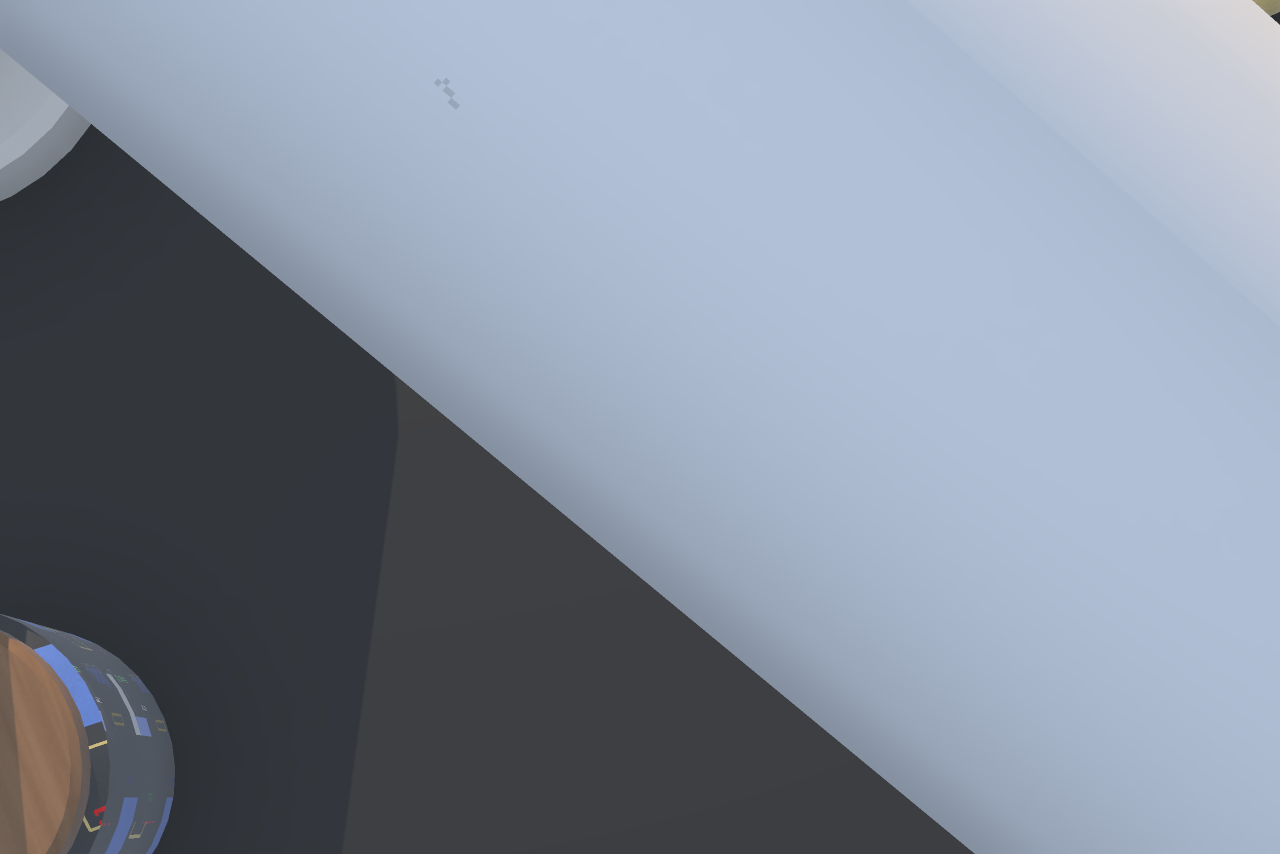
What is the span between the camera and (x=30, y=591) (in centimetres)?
81.3

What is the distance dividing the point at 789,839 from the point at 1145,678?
58.4 centimetres

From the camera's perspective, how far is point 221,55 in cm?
22.2

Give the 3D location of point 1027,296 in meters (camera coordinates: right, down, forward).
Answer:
(0.026, -0.009, 0.221)

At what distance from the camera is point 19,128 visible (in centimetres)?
79.0

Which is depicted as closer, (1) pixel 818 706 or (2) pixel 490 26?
(2) pixel 490 26

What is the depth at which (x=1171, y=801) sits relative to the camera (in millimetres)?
232

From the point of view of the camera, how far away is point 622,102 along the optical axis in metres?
0.217

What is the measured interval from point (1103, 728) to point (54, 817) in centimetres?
48.3

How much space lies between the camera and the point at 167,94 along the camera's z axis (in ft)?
0.743

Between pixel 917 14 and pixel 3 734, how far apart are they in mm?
499

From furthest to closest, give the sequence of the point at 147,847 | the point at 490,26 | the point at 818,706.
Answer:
the point at 147,847, the point at 818,706, the point at 490,26

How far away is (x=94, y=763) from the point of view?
702 millimetres

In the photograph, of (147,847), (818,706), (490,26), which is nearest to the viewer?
(490,26)

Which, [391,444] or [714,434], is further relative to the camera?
[391,444]

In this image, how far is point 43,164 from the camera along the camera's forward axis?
813mm

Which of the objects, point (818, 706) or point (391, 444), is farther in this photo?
point (391, 444)

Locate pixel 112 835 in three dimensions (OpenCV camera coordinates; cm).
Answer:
(-11.6, 9.0, 72.5)

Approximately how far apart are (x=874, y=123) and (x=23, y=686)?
49.5 centimetres

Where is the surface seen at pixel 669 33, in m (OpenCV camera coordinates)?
(0.002, -0.026, 0.216)

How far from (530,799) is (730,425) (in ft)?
1.932

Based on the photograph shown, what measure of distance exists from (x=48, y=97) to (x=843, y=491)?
59.2cm

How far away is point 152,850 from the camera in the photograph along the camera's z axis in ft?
2.613
